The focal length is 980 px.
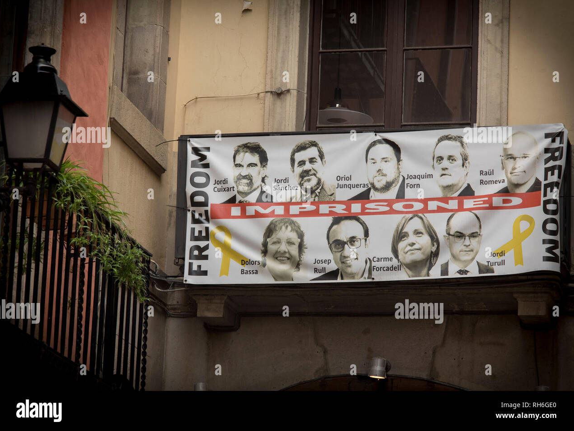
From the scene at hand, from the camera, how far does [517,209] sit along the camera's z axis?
9025 mm

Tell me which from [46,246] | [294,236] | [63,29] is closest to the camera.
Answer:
[46,246]

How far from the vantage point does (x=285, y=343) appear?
10141 millimetres

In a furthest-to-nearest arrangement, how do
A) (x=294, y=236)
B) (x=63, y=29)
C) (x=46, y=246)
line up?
(x=294, y=236)
(x=63, y=29)
(x=46, y=246)

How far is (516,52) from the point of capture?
405 inches

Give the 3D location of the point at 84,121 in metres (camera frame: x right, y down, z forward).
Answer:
(-1.74, -0.81, 8.41)

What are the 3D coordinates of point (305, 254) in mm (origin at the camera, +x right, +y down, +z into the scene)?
(177, 369, 9391)

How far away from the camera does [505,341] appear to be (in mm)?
9634

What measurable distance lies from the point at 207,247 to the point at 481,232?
2.60 metres

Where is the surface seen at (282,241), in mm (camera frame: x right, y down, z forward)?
(-48, 249, 9437)

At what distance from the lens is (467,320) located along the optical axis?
32.1 feet

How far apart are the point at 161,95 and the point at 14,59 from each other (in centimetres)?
287

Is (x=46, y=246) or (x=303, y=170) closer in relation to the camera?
(x=46, y=246)

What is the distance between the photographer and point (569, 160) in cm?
947

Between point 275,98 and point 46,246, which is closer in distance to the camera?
point 46,246

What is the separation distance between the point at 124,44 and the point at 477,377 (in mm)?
5114

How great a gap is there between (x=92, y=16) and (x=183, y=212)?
2103 millimetres

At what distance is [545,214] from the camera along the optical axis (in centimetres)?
891

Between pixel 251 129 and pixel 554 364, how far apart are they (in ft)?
13.0

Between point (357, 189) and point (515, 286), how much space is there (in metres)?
1.73

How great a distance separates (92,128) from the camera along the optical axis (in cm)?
860

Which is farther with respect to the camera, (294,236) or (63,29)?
(294,236)

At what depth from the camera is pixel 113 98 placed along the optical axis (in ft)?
29.9
